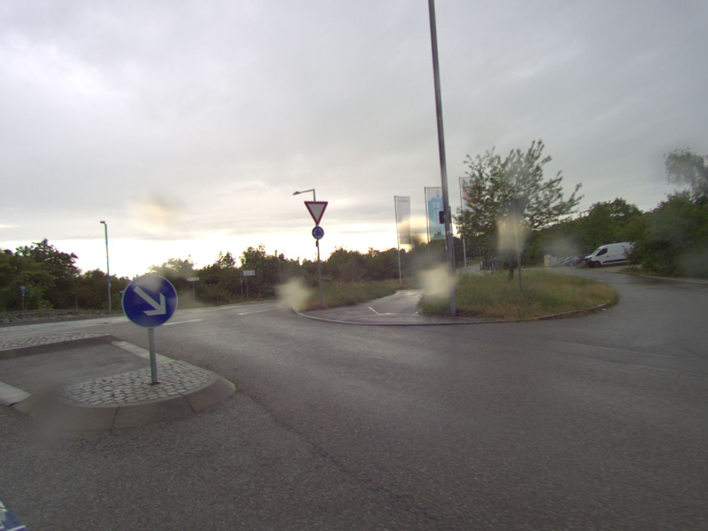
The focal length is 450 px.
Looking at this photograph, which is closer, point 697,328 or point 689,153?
point 697,328

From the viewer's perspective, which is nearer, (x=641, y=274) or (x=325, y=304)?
(x=325, y=304)

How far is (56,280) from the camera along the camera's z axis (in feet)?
160

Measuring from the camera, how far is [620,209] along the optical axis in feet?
251

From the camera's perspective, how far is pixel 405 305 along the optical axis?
1456 centimetres

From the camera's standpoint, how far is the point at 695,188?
39.2 meters

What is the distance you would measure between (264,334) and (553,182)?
19.2 meters

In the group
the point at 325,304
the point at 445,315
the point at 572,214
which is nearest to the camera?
the point at 445,315

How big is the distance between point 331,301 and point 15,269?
45.0m

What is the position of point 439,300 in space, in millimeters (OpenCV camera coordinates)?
(2369, 942, 12677)

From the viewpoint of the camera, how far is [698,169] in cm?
3833

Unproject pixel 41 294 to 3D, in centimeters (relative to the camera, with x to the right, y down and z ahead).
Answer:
(-3029, 269, 4290)

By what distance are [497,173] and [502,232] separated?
3.43 m

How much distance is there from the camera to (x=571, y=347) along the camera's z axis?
730cm

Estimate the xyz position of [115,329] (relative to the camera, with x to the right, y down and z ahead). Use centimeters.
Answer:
(-620, 161, 1155)

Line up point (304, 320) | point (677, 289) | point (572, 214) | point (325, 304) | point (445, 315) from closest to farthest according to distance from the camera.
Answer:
point (445, 315), point (304, 320), point (325, 304), point (572, 214), point (677, 289)

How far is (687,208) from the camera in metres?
33.9

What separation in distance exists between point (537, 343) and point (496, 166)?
18533mm

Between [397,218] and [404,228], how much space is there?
103cm

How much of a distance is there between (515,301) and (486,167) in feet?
45.0

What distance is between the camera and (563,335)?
26.8 ft

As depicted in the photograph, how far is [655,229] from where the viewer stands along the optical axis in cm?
3329

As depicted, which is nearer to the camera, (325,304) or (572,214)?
(325,304)
